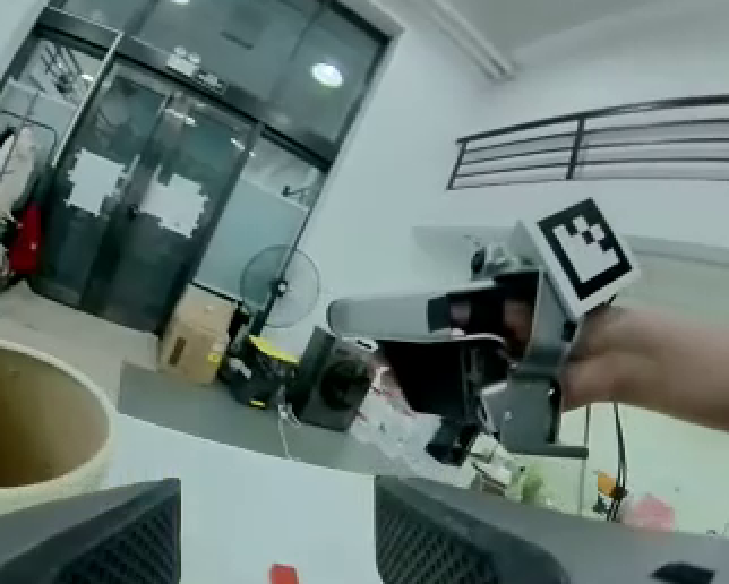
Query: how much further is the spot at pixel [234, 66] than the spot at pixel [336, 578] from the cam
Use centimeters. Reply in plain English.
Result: The extra depth of the spot at pixel [234, 66] over the spot at pixel [336, 578] is 275 centimeters.
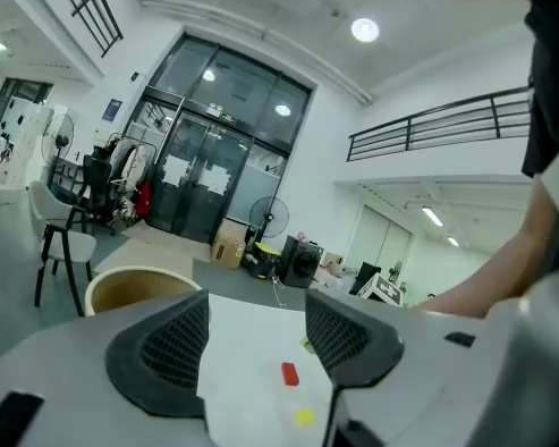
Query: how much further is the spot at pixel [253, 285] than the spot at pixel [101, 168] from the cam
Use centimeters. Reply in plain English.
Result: The extra depth of the spot at pixel [253, 285] over the spot at pixel [101, 168] is 121 centimeters.
